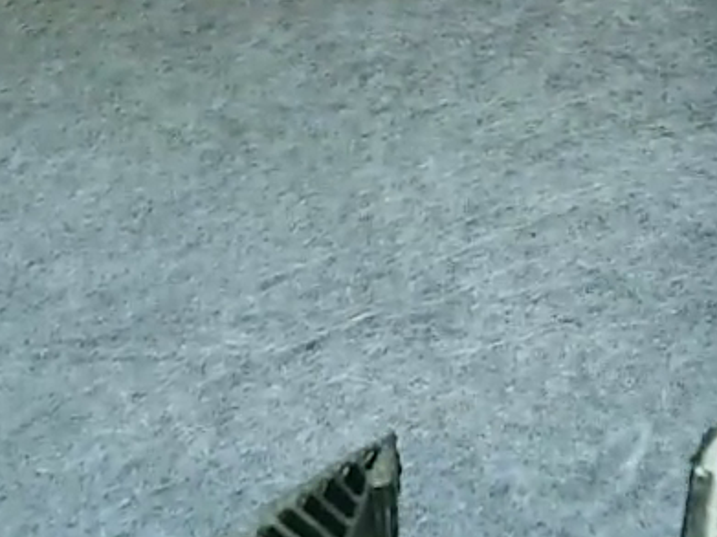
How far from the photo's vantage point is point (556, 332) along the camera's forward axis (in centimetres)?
21.0

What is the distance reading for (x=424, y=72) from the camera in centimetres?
28.0

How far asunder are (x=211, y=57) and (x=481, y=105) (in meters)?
0.106

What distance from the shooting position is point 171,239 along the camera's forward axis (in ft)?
0.872

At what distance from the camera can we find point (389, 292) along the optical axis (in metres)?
0.232

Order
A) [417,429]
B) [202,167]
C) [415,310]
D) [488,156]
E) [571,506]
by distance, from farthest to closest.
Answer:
[202,167]
[488,156]
[415,310]
[417,429]
[571,506]

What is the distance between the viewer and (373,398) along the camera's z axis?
213 millimetres

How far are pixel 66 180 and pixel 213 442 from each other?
0.398ft

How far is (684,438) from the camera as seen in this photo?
184 millimetres

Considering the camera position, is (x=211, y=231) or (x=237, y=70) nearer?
(x=211, y=231)

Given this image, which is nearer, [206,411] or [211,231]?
[206,411]

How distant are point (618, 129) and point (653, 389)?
0.288 feet

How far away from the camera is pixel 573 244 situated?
22.4 centimetres

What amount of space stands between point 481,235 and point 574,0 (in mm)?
101

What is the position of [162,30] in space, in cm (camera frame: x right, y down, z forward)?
(-7.3, -8.9, 33.0)

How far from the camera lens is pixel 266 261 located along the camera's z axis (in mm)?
250

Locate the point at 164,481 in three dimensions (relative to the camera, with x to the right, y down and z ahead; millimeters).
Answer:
(-50, 55, 216)

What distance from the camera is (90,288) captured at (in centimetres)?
26.2

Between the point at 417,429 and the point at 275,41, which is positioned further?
the point at 275,41

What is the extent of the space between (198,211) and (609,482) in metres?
0.153

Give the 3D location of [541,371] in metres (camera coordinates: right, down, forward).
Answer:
(0.046, 0.026, 0.204)

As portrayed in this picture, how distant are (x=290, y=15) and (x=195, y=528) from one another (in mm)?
192

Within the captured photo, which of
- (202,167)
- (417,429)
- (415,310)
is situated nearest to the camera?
(417,429)
